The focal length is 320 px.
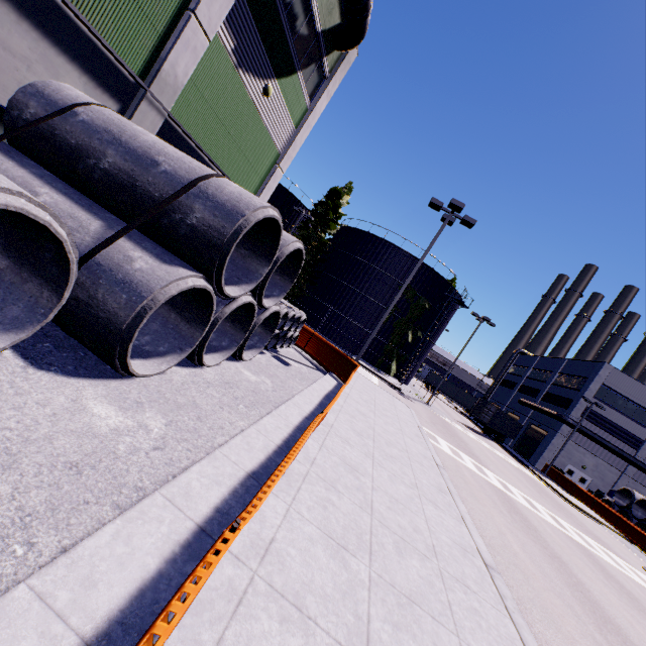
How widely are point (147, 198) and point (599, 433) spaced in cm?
5073

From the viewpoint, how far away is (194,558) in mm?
2838

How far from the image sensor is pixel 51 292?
4.08 m

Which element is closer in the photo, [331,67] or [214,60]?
[214,60]

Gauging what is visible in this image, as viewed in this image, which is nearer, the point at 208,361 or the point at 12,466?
the point at 12,466

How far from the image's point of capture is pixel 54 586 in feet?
6.88

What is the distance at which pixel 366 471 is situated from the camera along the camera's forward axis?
6.91 metres

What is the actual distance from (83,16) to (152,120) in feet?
9.04

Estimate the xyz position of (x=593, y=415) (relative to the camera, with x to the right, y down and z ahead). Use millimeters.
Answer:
(32157, 11000, 38469)

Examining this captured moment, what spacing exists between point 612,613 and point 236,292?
505 inches

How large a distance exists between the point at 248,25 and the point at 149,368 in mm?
12175

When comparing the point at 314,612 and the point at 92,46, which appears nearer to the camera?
the point at 314,612

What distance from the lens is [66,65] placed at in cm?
746

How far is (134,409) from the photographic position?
4.50 metres

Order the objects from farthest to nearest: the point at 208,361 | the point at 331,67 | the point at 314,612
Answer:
the point at 331,67
the point at 208,361
the point at 314,612

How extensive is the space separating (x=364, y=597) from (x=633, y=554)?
1141 inches

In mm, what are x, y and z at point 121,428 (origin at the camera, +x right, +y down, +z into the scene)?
(-2499, 1309, 4008)

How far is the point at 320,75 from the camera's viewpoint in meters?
16.2

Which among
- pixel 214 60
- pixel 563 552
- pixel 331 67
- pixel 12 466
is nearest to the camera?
pixel 12 466

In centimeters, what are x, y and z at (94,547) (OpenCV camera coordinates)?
(-173, 170, 245)

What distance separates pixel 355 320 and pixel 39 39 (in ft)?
97.6

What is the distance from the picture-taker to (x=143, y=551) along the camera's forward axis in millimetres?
2639

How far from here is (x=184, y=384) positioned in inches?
238
